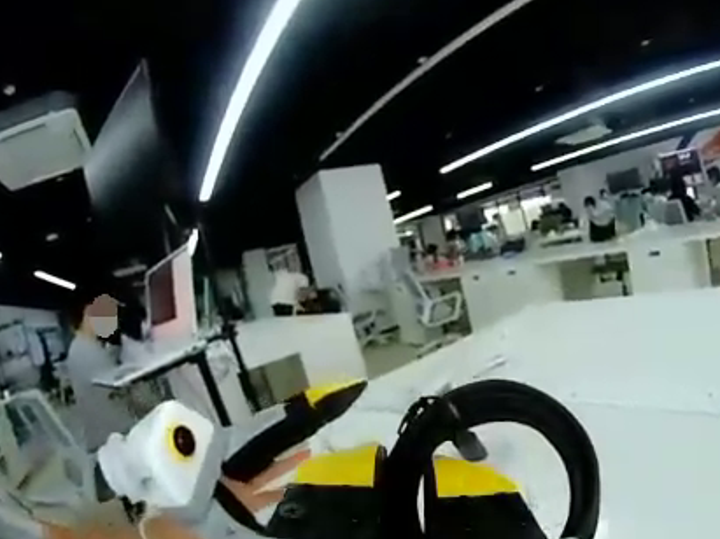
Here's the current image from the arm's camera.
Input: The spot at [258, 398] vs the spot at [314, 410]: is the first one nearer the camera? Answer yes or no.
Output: No
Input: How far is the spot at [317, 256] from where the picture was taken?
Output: 5.27 m
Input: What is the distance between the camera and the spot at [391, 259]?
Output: 4.12 m
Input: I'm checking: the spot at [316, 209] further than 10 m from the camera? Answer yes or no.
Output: No
